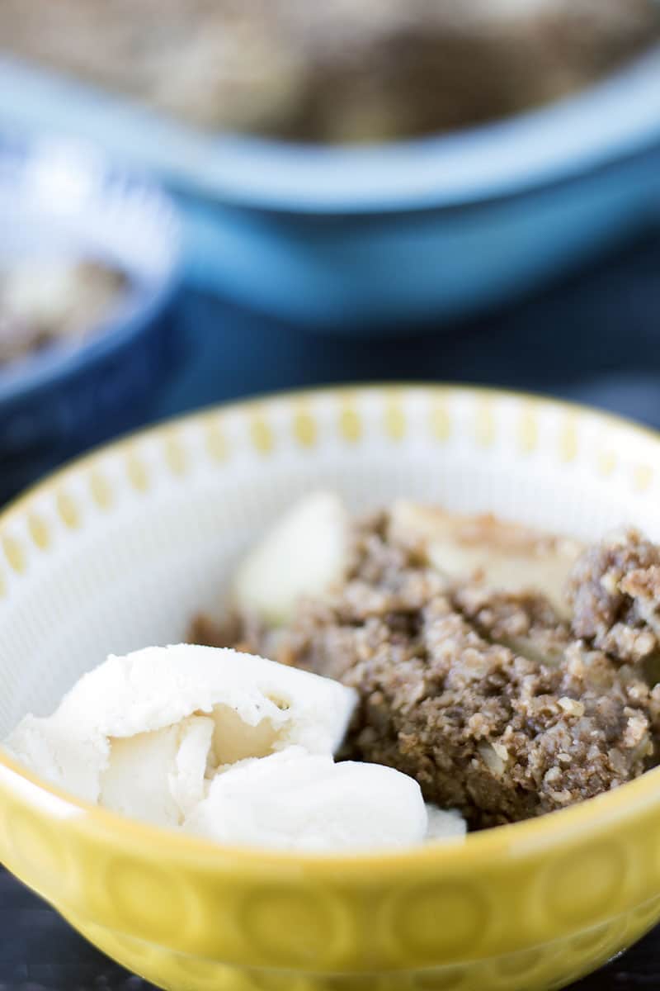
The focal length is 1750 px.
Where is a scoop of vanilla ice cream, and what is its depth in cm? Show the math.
Pixel: (311, 804)
Edges: (200, 803), (423, 807)
Size in the image = √((423 − 200)² + (807 − 803)²) = 223 px
Physical size ≈ 4.0 cm
Distance = focal length × physical size / size in the image = 1750 × 4.0 / 223 = 31.4 cm
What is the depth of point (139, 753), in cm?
33.0
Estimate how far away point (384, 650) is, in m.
0.366
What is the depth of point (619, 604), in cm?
34.5
